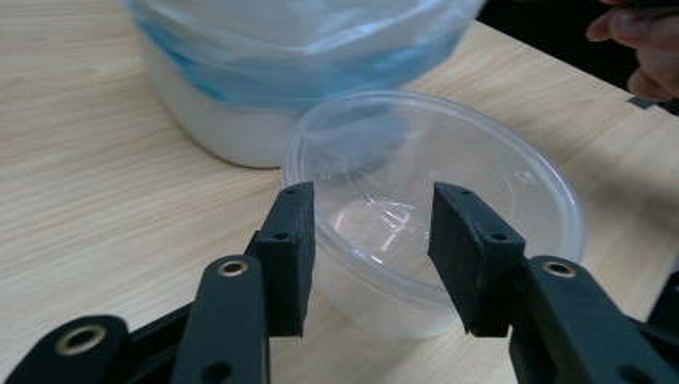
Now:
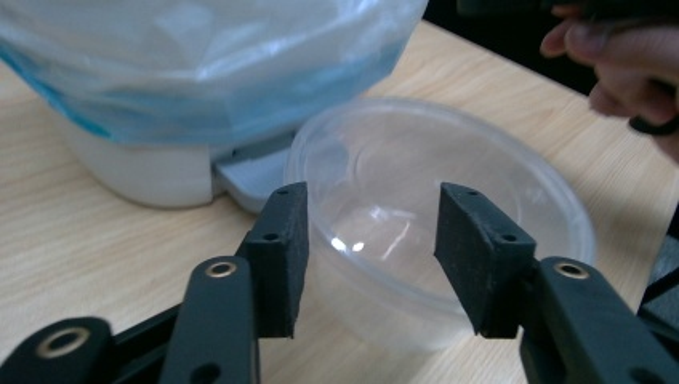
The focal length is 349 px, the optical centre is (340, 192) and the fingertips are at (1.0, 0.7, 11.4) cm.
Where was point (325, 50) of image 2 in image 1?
[404, 33]
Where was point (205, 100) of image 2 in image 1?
[307, 71]
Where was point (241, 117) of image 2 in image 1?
[329, 89]
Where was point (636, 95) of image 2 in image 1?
[674, 78]
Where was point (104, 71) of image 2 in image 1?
[238, 44]
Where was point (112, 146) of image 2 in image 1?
[223, 109]
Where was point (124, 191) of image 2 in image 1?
[218, 151]
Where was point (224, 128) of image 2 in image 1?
[315, 98]
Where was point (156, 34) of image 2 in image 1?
[285, 14]
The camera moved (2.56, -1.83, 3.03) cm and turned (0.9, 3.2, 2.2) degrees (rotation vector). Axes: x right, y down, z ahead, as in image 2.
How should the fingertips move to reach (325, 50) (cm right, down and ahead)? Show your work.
In image 1: (404, 33)
Lens distortion: small
With the camera's turn undone = (404, 33) rotated by (-0.9, -3.2, -2.2) degrees = (378, 39)
Parallax in x = 378 - 325 = 53 px
Pixels from centre = 378 - 340 = 38 px
Depth = (focal length * move right - pixels from centre * move ahead) / parallax = (349 * 2.56 - 38 * 3.03) / 53 = (893.44 - 115.14) / 53 = 778.3 / 53 = 14.7 cm
Right of the camera = (x - centre x) * depth / focal length = (325 - 340) * 14.7 / 349 = -0.6 cm
Down from the camera = (y - centre y) * depth / focal length = (50 - 192) * 14.7 / 349 = -6.0 cm
Offset = (right, down, depth) - fingertips = (-0.6, -6.0, 14.7) - (1.0, 0.7, 11.4) = (-1.6, -6.7, 3.3) cm
If I closed now, would that point be between the fingertips? no
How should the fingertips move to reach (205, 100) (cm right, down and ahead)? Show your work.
In image 1: (307, 71)
Lens distortion: small
With the camera's turn undone = (307, 71) rotated by (-0.9, -3.2, -2.2) degrees = (283, 78)
Parallax in x = 283 - 205 = 78 px
Pixels from centre = 283 - 340 = -57 px
Depth = (focal length * move right - pixels from centre * move ahead) / parallax = (349 * 2.56 - (-57) * 3.03) / 78 = (893.44 - (-172.71)) / 78 = 1066.15 / 78 = 13.7 cm
Right of the camera = (x - centre x) * depth / focal length = (205 - 340) * 13.7 / 349 = -5.3 cm
Down from the camera = (y - centre y) * depth / focal length = (100 - 192) * 13.7 / 349 = -3.6 cm
Offset = (right, down, depth) - fingertips = (-5.3, -3.6, 13.7) - (1.0, 0.7, 11.4) = (-6.3, -4.3, 2.3) cm
If I closed now, would that point be between the fingertips? no
